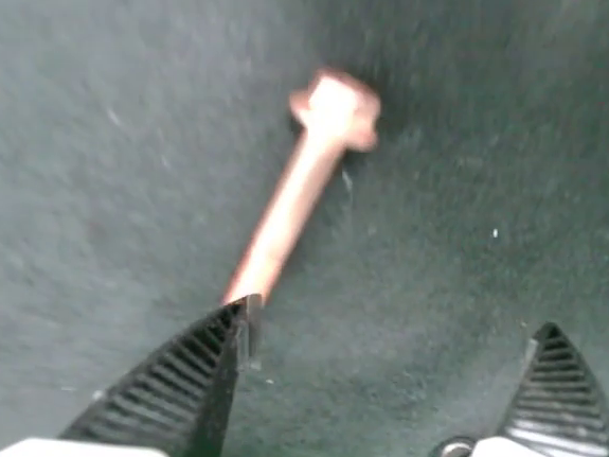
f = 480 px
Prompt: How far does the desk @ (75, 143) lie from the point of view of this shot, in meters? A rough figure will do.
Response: Approximately 0.13 m

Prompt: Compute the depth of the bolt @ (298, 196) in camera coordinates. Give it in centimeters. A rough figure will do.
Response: Approximately 13 cm

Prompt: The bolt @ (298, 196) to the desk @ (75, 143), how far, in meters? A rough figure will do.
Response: Approximately 0.06 m

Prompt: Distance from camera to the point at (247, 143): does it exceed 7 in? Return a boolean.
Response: False

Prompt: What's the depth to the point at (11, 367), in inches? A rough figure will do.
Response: Approximately 6 in

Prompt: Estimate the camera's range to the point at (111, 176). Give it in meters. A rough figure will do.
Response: Approximately 0.13 m

